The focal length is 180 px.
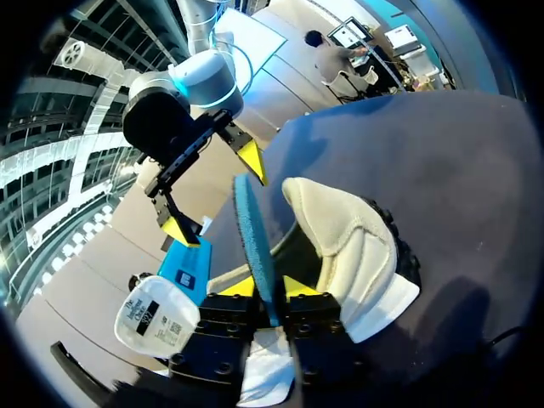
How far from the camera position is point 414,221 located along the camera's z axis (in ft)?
0.427

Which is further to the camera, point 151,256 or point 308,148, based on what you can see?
point 151,256

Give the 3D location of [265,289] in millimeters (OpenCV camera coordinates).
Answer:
(-2, 39, 80)

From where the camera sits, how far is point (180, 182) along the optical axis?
2.265 metres

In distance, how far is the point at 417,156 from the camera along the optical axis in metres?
0.155

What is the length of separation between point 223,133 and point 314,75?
6.823ft

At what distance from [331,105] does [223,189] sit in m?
1.785

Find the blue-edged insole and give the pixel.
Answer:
[254, 241]

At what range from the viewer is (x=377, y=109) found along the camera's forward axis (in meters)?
0.269

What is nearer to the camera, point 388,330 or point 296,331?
point 296,331

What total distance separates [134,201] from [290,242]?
9.109 ft

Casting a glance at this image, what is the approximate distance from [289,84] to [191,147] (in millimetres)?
2037

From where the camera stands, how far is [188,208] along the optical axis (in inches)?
96.79

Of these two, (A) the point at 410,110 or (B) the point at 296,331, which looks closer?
(B) the point at 296,331

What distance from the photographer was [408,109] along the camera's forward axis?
19.5cm

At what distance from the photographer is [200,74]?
9.04 inches

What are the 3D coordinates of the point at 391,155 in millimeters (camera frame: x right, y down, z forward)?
(163, -72, 195)

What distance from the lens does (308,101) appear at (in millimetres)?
1812
